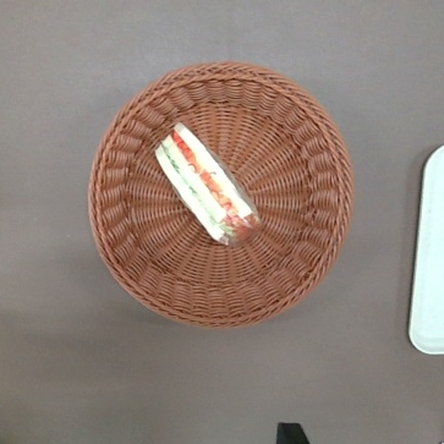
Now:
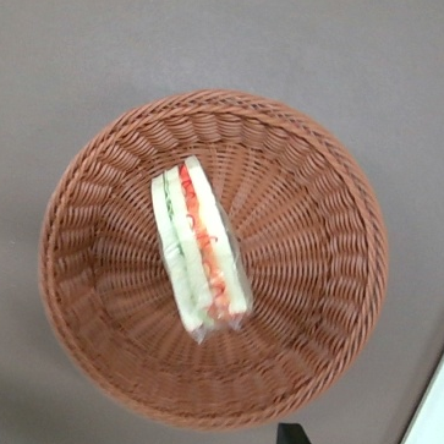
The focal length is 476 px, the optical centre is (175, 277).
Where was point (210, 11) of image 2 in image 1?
[155, 13]
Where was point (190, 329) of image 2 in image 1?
[217, 238]
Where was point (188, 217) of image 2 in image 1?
[190, 165]
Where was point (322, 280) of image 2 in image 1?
[305, 181]
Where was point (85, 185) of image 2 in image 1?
[108, 171]
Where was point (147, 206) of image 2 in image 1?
[158, 171]
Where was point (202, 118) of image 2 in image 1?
[175, 92]
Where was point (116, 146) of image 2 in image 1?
[122, 135]
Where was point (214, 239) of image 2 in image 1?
[213, 173]
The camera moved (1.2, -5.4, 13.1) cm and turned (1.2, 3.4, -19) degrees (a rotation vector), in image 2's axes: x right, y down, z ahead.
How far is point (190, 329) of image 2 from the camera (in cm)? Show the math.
In image 1: (217, 238)
Lens distortion: small
Without the rotation = (217, 238) rotated by (-1.2, -3.4, 19) degrees = (198, 259)
Shift in y = 259 - 329 = -70 px
Pixels from centre = 259 - 277 = -18 px
Depth = (focal length · move down - pixels from centre · move ahead) / shift = (476 · (-5.4) - (-18) · 13.1) / (-70) = (-2570.4 - (-235.8)) / (-70) = -2334.6 / (-70) = 33.4 cm
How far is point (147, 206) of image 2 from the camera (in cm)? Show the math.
In image 1: (158, 171)
Lens distortion: small
Without the rotation = (158, 171) rotated by (-1.2, -3.4, 19) degrees = (164, 177)
Shift in y = 177 - 206 = -29 px
Pixels from centre = 177 - 277 = -100 px
Depth = (focal length · move down - pixels from centre · move ahead) / shift = (476 · (-5.4) - (-100) · 13.1) / (-29) = (-2570.4 - (-1310)) / (-29) = -1260.4 / (-29) = 43.5 cm
